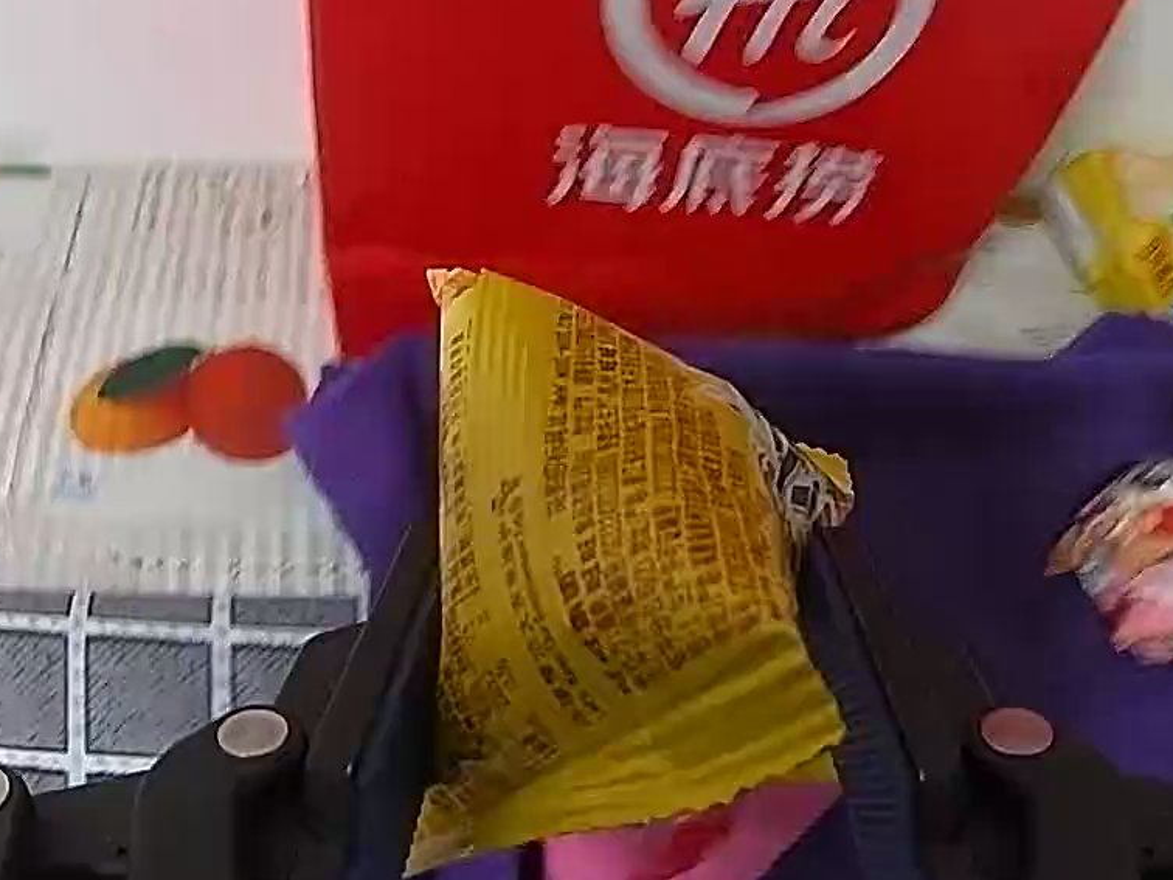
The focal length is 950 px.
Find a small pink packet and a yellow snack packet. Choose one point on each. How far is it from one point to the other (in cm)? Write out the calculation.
Small pink packet: pixel (1159, 550), depth ~ 26.7 cm
Yellow snack packet: pixel (626, 516), depth ~ 9.6 cm
Difference in the image plane ~ 18.2 cm
Depth difference = 26.7 - 9.6 = 17.1 cm
Total distance = sqrt(difference in the image plane**2 + depth difference**2) = sqrt(18.2**2 + 17.1**2) = 25.0 cm
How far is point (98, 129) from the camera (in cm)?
34.0
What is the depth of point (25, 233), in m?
0.318
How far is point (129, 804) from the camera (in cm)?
6.7
